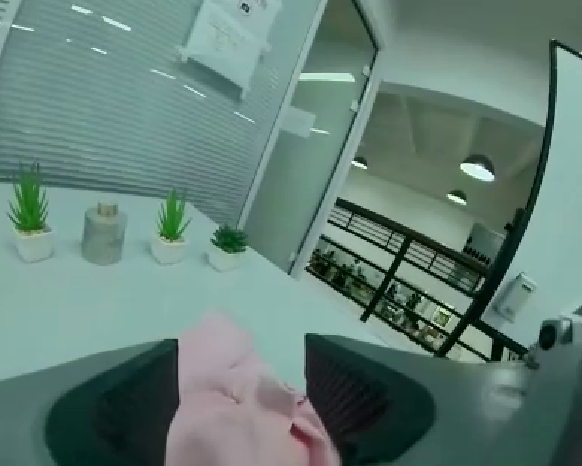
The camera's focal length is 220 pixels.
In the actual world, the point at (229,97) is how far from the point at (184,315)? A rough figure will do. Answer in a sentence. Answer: My estimate is 86 cm.
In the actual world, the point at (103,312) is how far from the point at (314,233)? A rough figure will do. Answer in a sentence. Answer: My estimate is 190 cm.
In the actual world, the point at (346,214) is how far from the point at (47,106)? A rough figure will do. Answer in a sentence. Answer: My estimate is 229 cm.
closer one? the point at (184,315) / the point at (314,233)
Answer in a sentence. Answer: It looks like the point at (184,315) is nearer.
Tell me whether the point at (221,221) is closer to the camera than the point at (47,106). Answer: nope
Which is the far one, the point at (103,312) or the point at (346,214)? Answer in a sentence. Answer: The point at (346,214) is more distant.
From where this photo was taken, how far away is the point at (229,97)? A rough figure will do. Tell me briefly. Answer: Looks like 81 cm.
